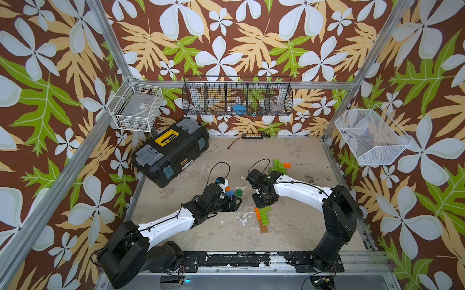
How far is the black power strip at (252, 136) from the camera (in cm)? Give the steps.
Edges: (242, 136), (263, 136)
Actual span ≈ 14.8 cm
Apparent span = 263 − 242 = 21 px
Focal length ≈ 180 px
Distance from the camera = focal length × actual span ÷ apparent span = 180 × 14.8 ÷ 21 = 126.9 cm
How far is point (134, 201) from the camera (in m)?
0.99
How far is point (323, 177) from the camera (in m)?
1.03
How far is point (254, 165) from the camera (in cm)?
72.4
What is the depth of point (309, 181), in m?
1.02
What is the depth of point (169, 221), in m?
0.53
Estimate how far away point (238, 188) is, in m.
0.99
